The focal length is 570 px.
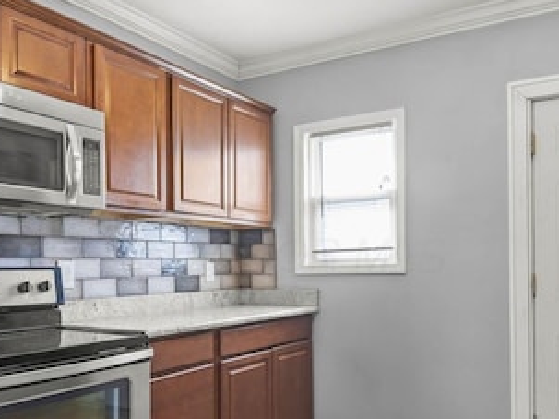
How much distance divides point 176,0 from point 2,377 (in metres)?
2.08

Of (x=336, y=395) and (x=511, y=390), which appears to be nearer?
(x=511, y=390)

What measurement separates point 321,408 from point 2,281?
1947 millimetres

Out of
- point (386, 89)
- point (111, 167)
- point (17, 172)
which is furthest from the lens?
point (386, 89)

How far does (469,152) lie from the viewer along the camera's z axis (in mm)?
3005

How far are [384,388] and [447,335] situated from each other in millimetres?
505

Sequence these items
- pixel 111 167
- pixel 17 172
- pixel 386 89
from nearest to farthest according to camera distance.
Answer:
pixel 17 172 → pixel 111 167 → pixel 386 89

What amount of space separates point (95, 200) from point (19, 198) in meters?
0.33

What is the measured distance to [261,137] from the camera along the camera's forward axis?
3650 mm

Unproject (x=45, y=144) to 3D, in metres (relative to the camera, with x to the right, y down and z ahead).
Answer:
(-0.90, -0.24, 2.31)

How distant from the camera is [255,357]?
9.78ft

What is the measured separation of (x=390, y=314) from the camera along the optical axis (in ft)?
10.5

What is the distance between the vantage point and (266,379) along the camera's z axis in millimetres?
3053

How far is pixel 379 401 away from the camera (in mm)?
3187

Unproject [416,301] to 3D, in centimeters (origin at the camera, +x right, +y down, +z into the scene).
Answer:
(78, 52, 311)

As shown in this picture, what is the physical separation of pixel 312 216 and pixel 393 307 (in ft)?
2.64

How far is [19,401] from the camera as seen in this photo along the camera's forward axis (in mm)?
1806

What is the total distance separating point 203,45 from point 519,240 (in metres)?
2.21

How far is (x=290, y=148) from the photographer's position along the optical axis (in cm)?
369

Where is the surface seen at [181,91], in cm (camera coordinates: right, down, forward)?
(-49, -60, 303)

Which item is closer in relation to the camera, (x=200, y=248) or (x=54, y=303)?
(x=54, y=303)

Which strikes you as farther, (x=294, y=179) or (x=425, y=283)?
(x=294, y=179)

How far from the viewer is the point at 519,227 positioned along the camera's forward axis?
9.14 ft
